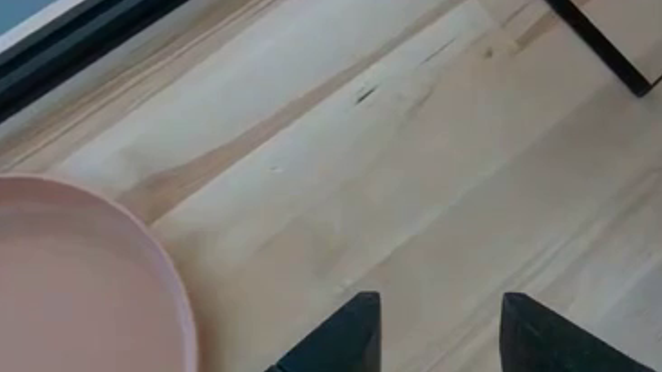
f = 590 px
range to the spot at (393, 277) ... 0.294 m
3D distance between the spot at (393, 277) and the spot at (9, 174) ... 0.195 m
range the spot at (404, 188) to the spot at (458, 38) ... 0.094 m
